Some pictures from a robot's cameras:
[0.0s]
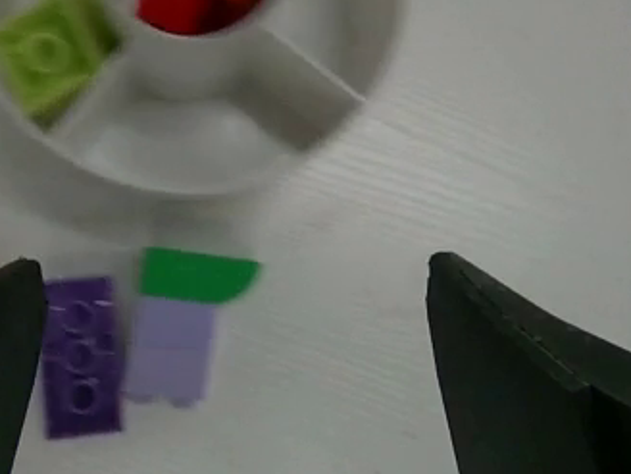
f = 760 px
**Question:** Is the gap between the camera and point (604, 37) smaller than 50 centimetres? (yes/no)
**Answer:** Yes.

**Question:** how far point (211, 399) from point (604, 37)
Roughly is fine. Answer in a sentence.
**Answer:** They're about 25 centimetres apart.

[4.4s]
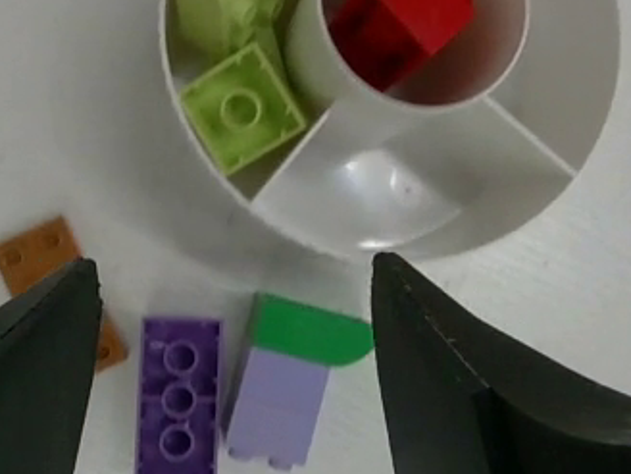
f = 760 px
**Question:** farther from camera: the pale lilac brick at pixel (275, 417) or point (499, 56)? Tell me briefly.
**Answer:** The pale lilac brick at pixel (275, 417), by depth.

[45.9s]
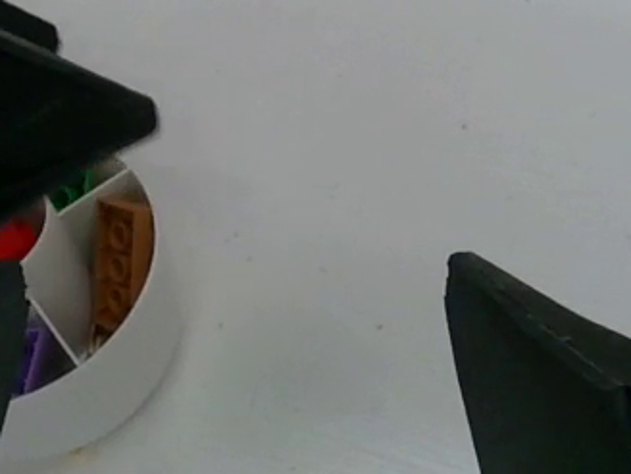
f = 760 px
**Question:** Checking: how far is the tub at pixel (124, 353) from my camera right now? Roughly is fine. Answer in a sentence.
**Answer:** It's roughly 34 centimetres from the lens.

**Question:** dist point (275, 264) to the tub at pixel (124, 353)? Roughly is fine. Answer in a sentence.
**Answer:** My estimate is 13 centimetres.

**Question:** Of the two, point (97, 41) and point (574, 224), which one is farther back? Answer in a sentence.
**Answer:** Point (97, 41) is the more distant one.

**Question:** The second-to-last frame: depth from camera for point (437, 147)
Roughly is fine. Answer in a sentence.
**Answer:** The depth is 29 centimetres.

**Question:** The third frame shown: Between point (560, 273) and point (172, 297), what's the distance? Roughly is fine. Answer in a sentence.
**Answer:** My estimate is 22 centimetres.

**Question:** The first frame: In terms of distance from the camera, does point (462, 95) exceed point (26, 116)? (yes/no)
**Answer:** Yes.

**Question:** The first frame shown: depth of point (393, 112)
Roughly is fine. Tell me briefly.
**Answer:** 35 centimetres, roughly.

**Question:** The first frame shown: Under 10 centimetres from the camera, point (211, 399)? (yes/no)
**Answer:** No.

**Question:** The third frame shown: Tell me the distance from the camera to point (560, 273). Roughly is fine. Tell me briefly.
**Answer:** Somewhere near 44 centimetres.

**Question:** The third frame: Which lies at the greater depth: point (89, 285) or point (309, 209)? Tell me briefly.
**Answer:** Point (309, 209), I'd say.

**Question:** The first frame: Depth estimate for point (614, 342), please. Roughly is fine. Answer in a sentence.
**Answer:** I'd say 37 centimetres.

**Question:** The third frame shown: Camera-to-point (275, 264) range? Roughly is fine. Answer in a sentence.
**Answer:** I'd say 44 centimetres.

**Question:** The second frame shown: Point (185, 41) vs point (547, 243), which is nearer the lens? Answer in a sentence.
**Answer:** Point (185, 41) is closest.

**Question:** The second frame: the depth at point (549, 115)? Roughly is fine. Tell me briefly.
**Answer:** 27 centimetres.

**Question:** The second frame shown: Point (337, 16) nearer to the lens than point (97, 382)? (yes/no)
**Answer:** Yes.

